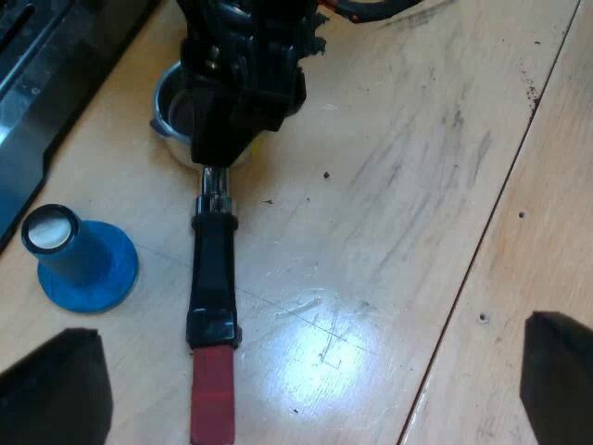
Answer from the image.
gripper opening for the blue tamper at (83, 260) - 0.05 metres
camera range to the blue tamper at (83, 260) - 0.27 metres
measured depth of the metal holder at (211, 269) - 0.29 metres
